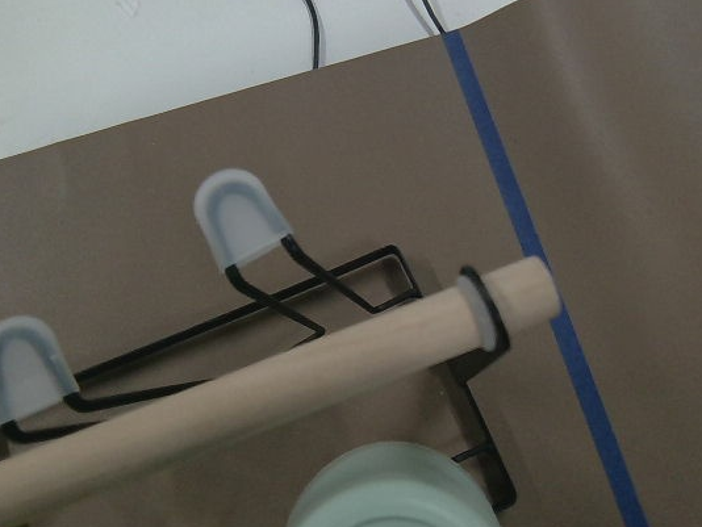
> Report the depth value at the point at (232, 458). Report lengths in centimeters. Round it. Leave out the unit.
30
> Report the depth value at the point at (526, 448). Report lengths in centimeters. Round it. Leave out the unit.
29
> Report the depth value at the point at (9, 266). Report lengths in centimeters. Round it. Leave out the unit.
34
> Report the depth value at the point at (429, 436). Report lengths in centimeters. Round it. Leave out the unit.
29
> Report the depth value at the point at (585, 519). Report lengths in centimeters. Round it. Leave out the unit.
28
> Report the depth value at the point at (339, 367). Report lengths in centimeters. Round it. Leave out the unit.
13
